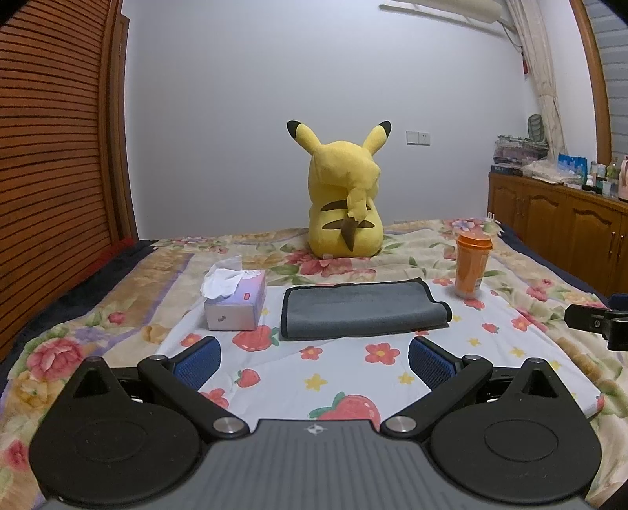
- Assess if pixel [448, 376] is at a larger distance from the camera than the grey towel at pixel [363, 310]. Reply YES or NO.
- NO
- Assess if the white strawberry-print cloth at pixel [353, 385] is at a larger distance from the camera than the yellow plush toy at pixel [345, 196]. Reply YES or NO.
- NO
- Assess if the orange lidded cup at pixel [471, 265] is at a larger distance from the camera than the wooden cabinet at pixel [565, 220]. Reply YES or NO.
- NO
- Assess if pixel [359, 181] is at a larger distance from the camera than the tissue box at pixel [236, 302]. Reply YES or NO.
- YES
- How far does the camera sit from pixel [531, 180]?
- It's about 53.4 in away.
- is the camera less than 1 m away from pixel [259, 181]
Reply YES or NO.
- NO
